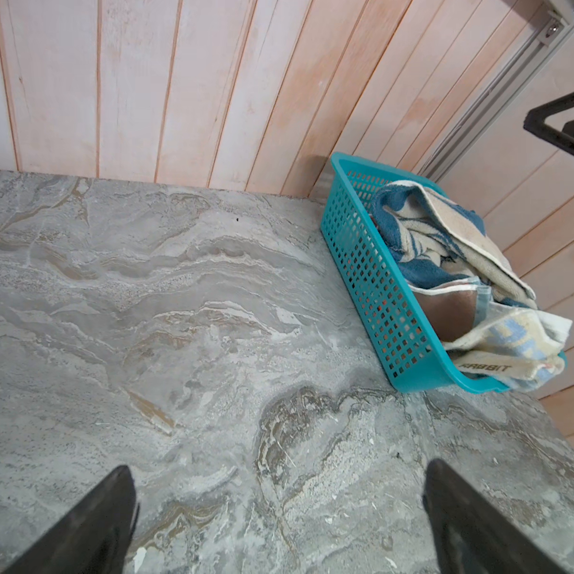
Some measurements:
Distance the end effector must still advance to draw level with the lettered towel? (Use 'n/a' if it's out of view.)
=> Around 0.197 m forward.
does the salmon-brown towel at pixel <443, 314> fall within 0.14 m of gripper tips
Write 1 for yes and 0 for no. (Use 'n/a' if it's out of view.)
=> 0
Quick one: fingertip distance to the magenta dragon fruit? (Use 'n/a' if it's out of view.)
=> n/a
